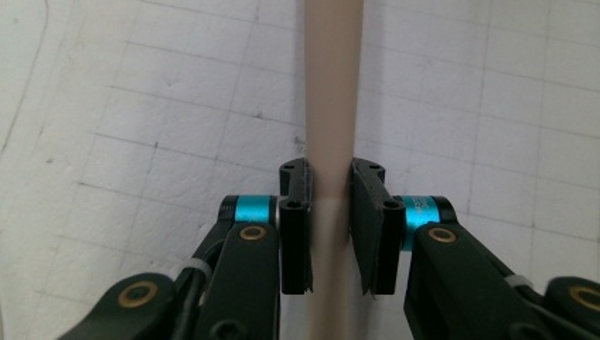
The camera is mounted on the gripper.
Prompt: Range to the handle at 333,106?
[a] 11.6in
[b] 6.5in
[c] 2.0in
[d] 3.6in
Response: d

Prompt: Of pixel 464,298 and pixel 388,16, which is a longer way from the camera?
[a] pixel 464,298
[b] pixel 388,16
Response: b

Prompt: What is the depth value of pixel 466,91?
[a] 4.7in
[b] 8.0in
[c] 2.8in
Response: a

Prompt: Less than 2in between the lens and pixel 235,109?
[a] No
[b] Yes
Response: a

